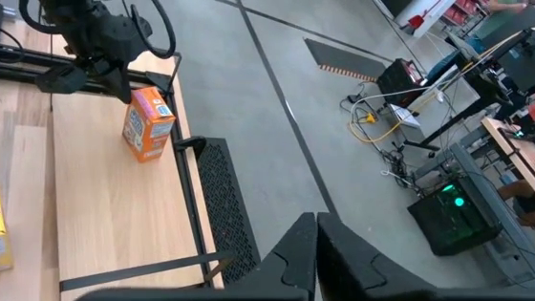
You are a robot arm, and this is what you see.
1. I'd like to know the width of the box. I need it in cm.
Maybe 8.4 cm.
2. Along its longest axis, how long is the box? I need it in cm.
13.3 cm, roughly.
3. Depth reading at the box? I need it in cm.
Roughly 50.9 cm from the viewpoint.
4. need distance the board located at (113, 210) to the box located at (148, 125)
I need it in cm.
Best guess: 15.1 cm.
